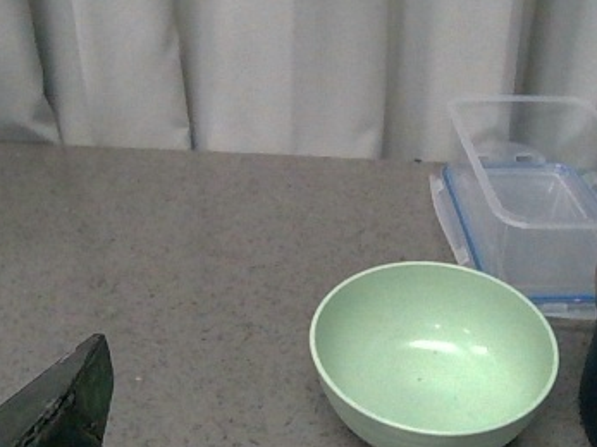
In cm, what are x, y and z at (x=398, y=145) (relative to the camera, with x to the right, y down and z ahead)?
(10.1, -7.9, 68.5)

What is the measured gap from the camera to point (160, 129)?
694 mm

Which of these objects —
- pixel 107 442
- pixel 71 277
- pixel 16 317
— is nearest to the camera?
pixel 107 442

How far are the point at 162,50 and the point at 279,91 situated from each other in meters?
0.12

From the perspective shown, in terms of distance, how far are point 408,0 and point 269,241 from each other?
25.2 cm

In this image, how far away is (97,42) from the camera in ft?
2.10

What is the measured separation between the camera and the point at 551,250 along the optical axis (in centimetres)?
46.6

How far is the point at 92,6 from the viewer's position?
2.029 ft

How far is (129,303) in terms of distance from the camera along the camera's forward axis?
0.50 meters

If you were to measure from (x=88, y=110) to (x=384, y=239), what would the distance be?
33.6 cm

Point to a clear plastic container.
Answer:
(556,196)

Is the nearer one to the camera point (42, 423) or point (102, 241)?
point (42, 423)

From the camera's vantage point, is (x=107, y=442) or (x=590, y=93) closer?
(x=107, y=442)

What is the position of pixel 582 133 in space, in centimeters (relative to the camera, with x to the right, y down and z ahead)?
(26.5, -8.4, 62.7)

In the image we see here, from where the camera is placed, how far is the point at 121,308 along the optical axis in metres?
0.50

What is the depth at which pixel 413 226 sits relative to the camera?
58.3cm

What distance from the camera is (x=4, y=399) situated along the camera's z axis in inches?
16.85
